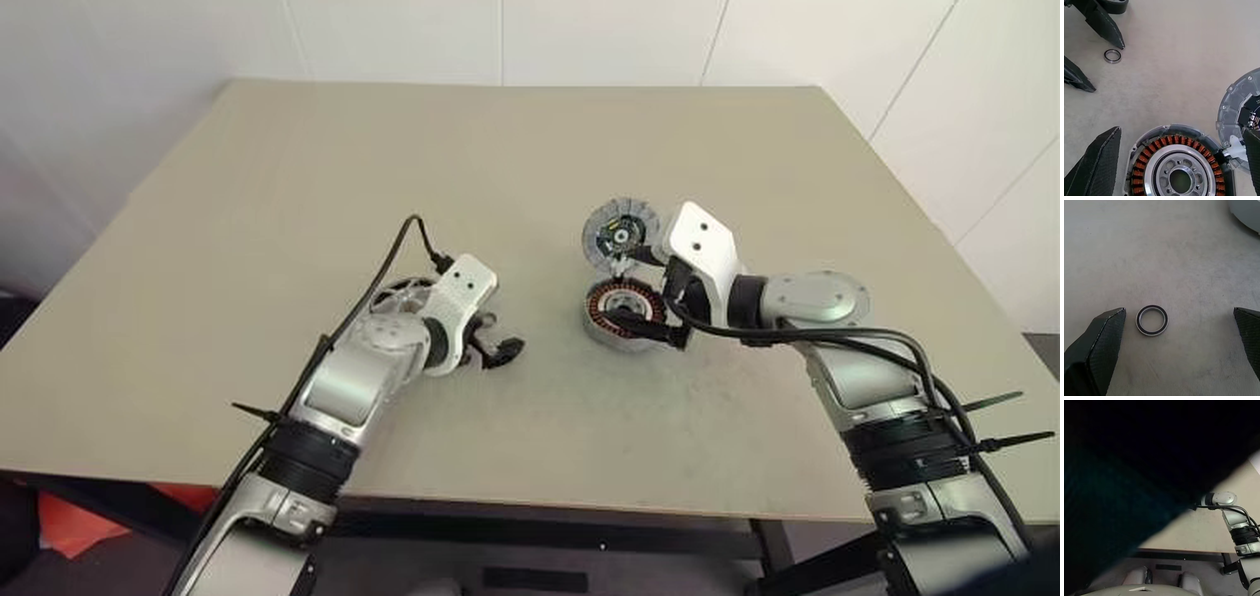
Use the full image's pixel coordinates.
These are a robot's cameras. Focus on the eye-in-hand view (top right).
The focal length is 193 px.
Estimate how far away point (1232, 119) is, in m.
0.148
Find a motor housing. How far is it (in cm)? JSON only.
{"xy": [1180, 177], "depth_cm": 14.2}
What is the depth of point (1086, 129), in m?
0.165
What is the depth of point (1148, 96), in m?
0.203
